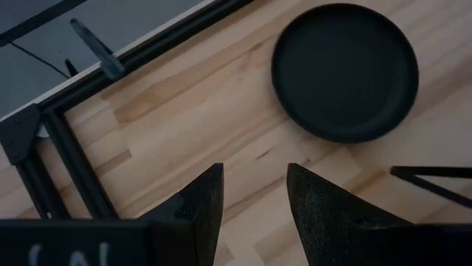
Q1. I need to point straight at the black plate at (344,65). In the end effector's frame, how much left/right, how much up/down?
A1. right 142 millimetres, up 34 millimetres

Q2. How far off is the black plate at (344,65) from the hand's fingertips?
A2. approx. 294 millimetres

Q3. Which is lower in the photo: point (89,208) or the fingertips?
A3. point (89,208)

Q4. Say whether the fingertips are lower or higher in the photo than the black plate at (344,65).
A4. lower

